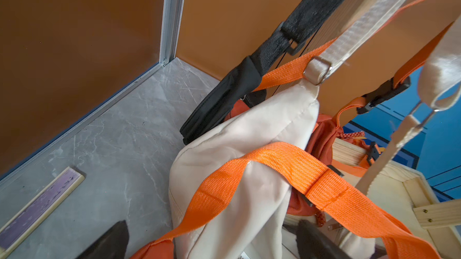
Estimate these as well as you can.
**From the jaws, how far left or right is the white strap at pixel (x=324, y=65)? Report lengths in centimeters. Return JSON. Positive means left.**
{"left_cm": -10.9}

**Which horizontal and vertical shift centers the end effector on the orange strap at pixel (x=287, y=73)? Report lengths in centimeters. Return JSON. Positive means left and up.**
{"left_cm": -9.2, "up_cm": 4.9}

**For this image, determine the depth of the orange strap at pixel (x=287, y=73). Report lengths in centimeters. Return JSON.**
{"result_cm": 21.8}

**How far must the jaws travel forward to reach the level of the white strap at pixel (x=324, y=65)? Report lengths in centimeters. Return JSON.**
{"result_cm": 11.9}

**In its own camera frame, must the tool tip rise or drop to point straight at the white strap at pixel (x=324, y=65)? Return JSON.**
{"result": "up"}

